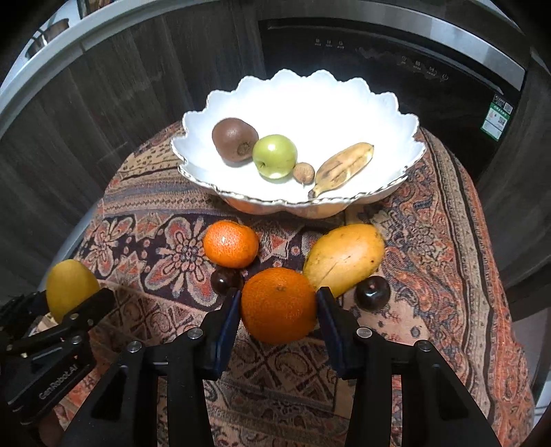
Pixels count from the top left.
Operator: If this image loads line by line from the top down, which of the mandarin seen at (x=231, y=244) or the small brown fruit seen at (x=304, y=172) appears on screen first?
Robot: the small brown fruit
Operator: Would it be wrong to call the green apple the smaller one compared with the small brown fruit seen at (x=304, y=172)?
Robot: yes
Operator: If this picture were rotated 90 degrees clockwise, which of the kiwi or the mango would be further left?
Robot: the mango
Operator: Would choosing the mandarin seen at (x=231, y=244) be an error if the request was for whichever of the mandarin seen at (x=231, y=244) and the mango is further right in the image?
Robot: yes
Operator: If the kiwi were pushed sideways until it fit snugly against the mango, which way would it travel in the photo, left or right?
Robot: right
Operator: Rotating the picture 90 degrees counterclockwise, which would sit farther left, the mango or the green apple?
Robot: the green apple
